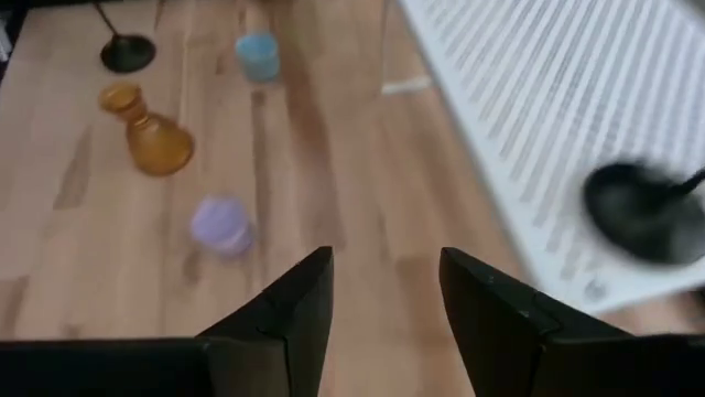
With x set to the cup near [256, 45]'s center column, would img[:, :x] contain the black candlestick near [644, 210]'s center?
no
If the cup near [256, 45] should be pushed away from the black candlestick near [644, 210], do the fingers go on its left or right side in the camera image?
right
